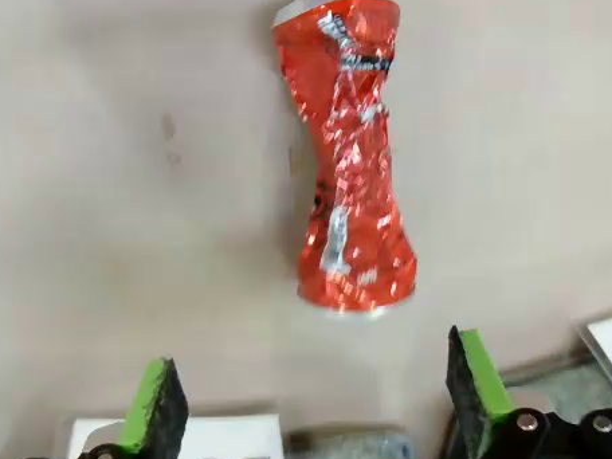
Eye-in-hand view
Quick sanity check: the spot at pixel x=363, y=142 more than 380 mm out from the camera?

no

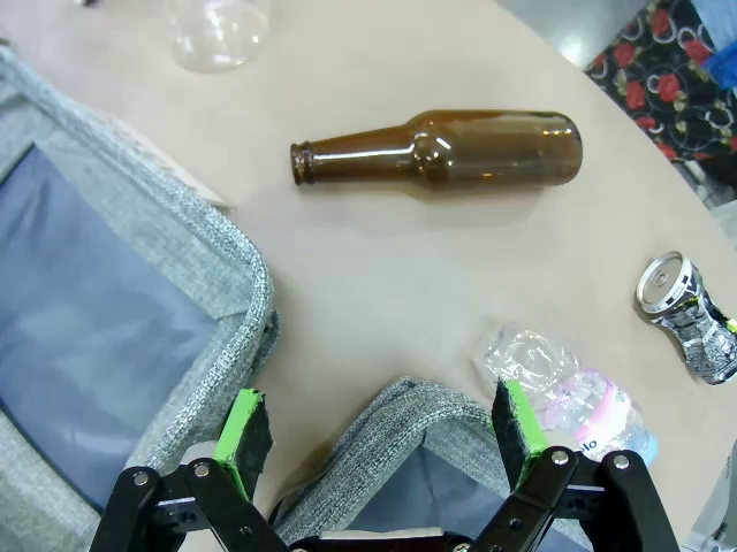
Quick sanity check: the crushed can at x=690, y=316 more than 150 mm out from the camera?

yes

